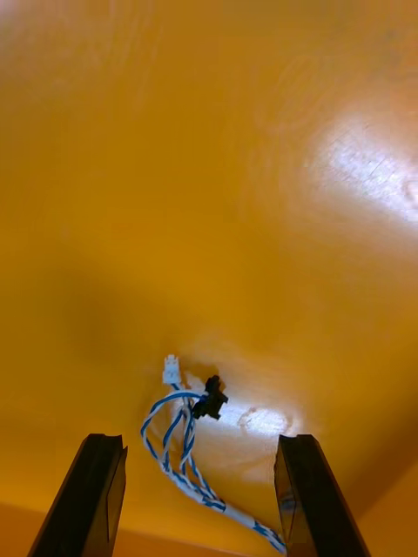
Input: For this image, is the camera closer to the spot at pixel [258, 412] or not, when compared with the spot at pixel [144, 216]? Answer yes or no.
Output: no
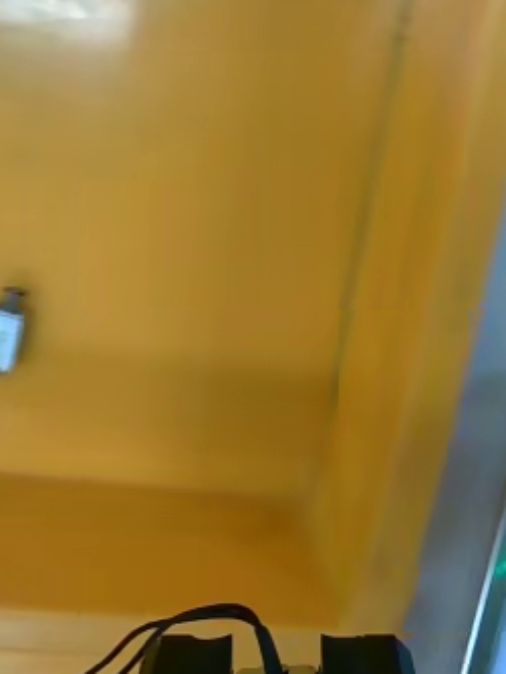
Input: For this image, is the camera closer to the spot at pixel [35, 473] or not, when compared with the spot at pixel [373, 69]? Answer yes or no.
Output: no
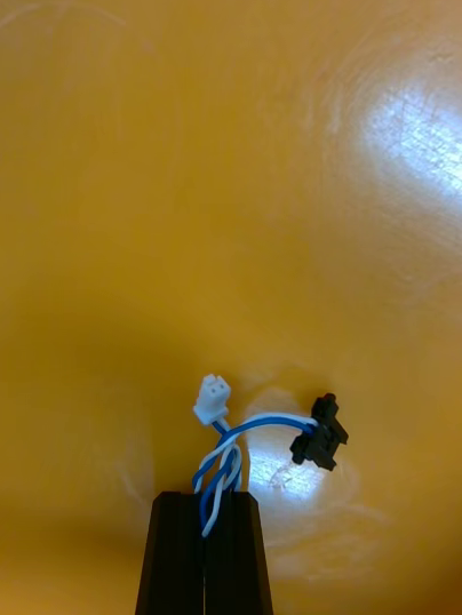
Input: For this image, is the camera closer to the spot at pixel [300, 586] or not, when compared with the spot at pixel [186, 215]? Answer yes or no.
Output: no
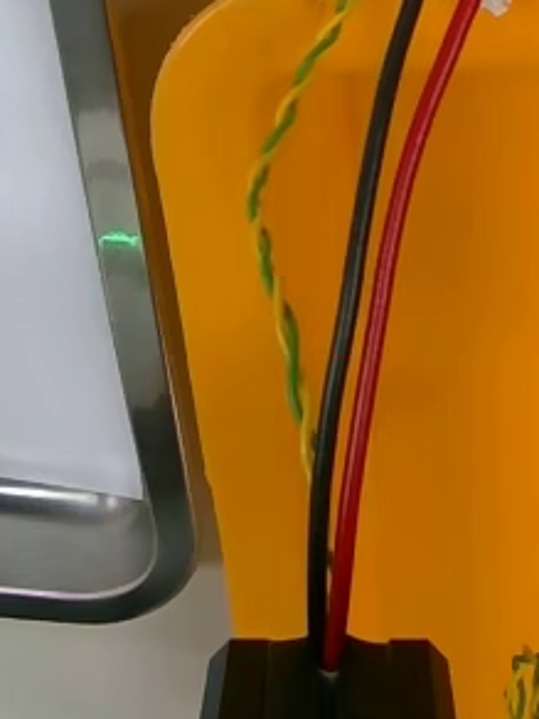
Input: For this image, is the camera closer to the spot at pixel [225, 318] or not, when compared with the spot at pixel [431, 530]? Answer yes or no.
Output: yes
